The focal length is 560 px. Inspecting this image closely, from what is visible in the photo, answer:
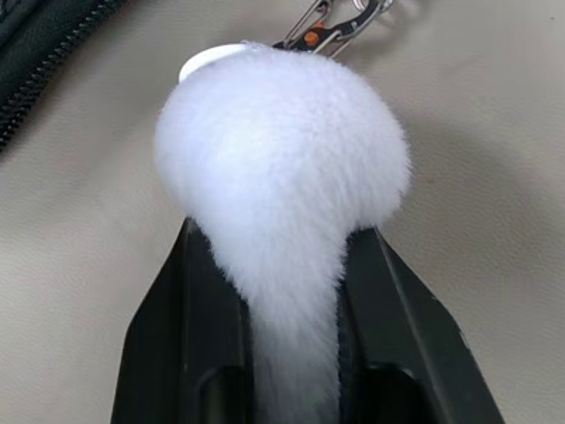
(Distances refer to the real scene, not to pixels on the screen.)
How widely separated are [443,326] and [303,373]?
17mm

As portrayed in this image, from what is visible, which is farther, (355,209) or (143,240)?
(143,240)

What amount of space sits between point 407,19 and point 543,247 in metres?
0.05

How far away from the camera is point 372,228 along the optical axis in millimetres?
73

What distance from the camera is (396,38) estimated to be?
119 mm

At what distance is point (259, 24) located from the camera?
0.385ft

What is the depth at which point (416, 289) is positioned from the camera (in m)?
0.07

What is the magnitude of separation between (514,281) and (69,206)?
0.10 m

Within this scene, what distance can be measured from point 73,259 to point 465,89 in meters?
0.10

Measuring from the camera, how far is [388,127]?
0.07 m

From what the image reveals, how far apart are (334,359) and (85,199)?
83mm

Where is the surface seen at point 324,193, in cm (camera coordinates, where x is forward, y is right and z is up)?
(6.7, 0.5, 0.2)

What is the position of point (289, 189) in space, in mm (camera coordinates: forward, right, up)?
(65, 1, 3)

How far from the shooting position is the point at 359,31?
0.374ft

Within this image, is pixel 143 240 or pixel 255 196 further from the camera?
pixel 143 240

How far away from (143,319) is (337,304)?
0.074 ft

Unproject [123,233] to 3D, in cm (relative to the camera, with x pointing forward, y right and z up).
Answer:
(12.7, -3.7, -0.5)

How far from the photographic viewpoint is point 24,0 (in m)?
0.10

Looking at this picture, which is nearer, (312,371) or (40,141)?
(312,371)

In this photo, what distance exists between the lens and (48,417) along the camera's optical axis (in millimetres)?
126

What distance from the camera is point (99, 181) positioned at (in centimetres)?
12.7
